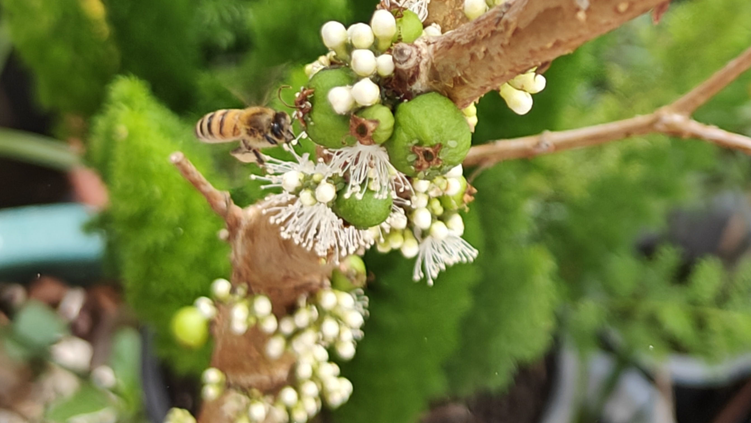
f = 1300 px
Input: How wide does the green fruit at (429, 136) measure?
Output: 0.011 meters
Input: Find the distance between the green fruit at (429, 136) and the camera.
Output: 0.160 meters
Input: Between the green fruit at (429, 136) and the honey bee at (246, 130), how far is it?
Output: 0.035 meters
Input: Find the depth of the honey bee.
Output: 0.185 meters
